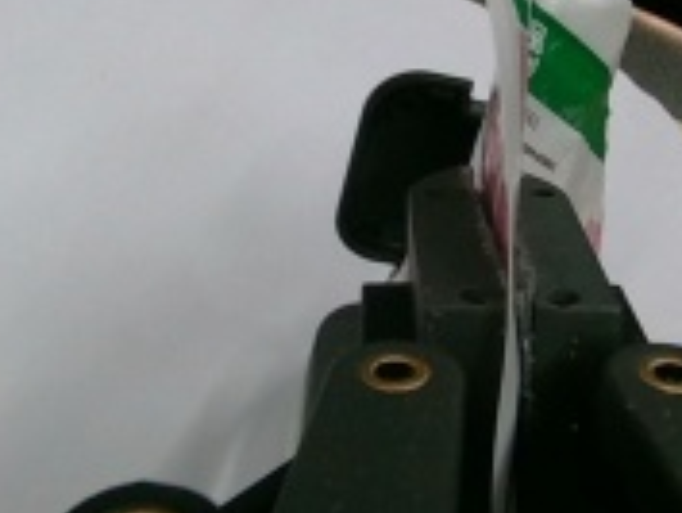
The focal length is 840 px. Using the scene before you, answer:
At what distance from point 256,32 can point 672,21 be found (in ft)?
3.669

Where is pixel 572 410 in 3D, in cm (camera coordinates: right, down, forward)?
(2.3, 1.5, 8.2)

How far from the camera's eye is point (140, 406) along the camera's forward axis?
0.347m

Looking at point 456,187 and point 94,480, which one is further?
point 94,480

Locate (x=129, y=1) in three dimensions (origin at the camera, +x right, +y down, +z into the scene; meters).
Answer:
(-0.119, -0.144, 0.472)

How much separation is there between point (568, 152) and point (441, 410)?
3.26 inches

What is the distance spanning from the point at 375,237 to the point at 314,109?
0.183 meters

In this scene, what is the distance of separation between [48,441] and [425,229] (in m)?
0.269

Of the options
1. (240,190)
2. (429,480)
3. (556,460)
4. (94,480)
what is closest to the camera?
(429,480)

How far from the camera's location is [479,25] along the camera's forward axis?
1.678 feet

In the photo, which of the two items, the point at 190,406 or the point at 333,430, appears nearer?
the point at 333,430

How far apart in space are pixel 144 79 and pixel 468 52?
0.190 meters

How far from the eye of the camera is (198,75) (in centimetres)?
45.0

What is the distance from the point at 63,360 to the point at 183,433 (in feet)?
0.190

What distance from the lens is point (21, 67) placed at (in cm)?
43.4

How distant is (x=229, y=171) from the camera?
1.371 feet

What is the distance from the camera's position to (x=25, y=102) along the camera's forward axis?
0.422 m

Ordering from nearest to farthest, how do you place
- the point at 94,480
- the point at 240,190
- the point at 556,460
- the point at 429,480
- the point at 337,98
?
the point at 429,480 < the point at 556,460 < the point at 94,480 < the point at 240,190 < the point at 337,98

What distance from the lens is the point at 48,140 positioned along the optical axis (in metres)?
0.411

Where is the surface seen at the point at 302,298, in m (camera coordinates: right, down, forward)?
(-0.016, 0.019, 0.385)

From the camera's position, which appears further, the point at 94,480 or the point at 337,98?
the point at 337,98

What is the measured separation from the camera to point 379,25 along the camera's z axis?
1.626ft

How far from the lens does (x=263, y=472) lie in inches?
13.37
